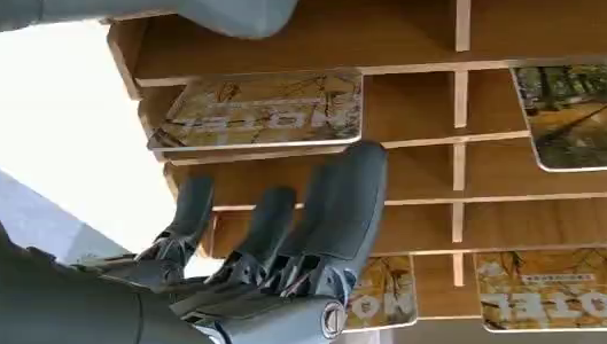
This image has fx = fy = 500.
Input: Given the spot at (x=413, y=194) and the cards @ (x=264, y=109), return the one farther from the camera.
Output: The spot at (x=413, y=194)
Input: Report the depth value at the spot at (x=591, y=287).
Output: 163 millimetres
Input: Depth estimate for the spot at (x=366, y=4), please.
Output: 154 millimetres
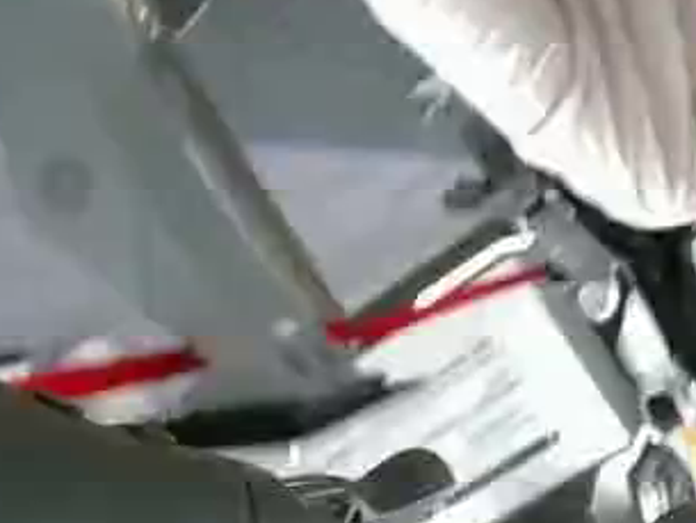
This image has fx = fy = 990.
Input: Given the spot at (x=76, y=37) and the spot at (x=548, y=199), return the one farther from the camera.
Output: The spot at (x=548, y=199)
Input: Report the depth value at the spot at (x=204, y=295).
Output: 1484 millimetres
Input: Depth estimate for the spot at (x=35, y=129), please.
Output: 1589 millimetres
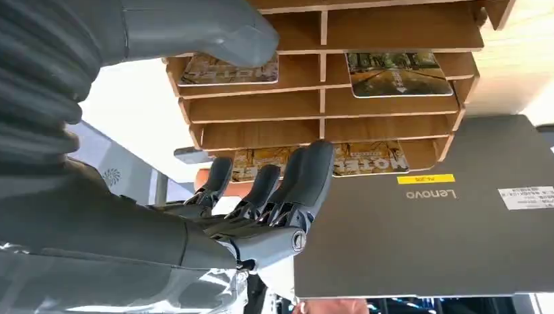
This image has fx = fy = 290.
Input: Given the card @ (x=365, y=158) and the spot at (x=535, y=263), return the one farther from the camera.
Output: The spot at (x=535, y=263)
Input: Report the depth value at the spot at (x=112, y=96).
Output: 375 millimetres
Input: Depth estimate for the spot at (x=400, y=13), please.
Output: 187 millimetres
